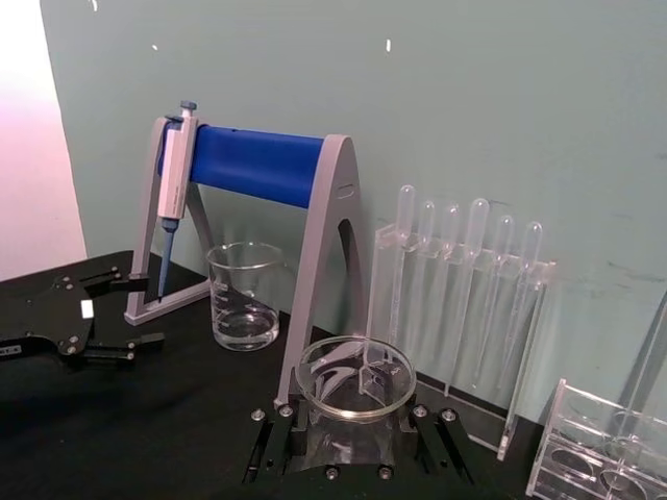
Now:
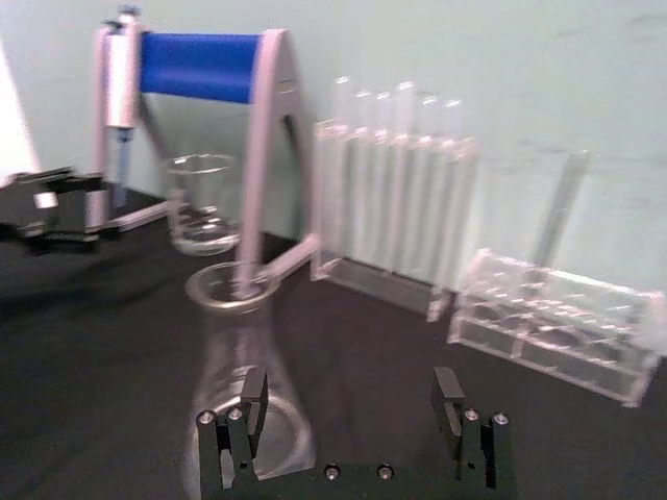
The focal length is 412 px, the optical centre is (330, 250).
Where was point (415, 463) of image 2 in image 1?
out of view
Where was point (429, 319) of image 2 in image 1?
[500, 456]
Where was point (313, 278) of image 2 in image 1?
[360, 391]
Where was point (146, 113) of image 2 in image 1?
[193, 196]
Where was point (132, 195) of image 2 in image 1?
[172, 270]
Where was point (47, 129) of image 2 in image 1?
[98, 198]
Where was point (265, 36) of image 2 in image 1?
[326, 142]
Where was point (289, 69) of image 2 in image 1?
[348, 175]
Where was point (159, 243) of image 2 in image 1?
[198, 331]
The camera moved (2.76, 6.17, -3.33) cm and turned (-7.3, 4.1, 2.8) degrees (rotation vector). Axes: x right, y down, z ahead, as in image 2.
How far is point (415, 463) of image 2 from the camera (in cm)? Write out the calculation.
In image 1: out of view, so can't triangulate
Depth by eye ≈ 29.0 cm
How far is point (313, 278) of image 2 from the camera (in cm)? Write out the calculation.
In image 1: (360, 391)
Lens distortion: small
Corrected for the turn = (360, 391) rotated by (7.3, -4.1, -2.8) degrees = (335, 333)
Disparity in y = 333 - 278 = 55 px
Pixels from centre = 333 - 250 = 83 px
Depth = (focal length · move down - pixels from centre · move ahead) / disparity = (412 · 6.17 - 83 · (-3.33)) / 55 = (2542.04 - (-276.39)) / 55 = 2818.43 / 55 = 51.2 cm
